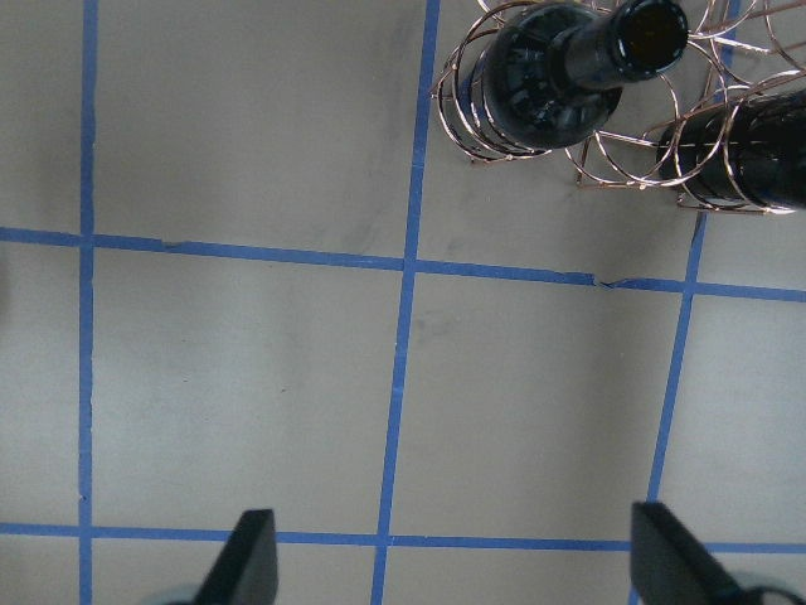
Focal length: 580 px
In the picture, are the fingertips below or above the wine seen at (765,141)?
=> Below.
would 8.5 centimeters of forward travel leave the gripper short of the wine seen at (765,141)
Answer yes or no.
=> Yes.
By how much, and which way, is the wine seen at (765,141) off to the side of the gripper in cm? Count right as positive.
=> 19.8
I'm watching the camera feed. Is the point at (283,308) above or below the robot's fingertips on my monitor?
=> Above.
